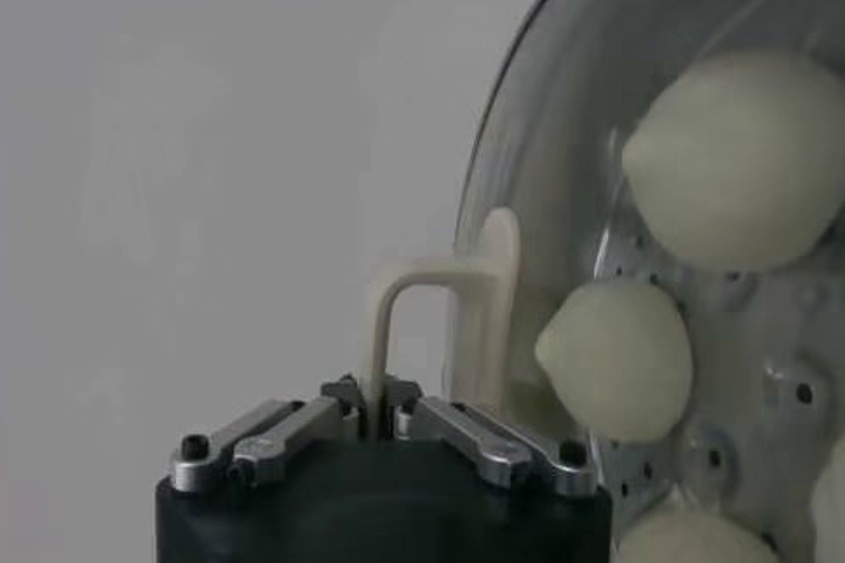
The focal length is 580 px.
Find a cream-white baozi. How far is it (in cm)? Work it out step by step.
Pixel: (612, 340)
Opposite edges: (560, 310), (686, 407)
Size in pixels = √((686 − 560)² + (407 − 310)²) = 159 px
Physical size ≈ 6.3 cm
Depth = focal length × physical size ÷ size in pixels = 580 × 6.3 ÷ 159 = 23.0 cm
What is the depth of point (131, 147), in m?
0.43
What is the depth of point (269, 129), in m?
0.44
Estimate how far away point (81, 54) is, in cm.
42.2
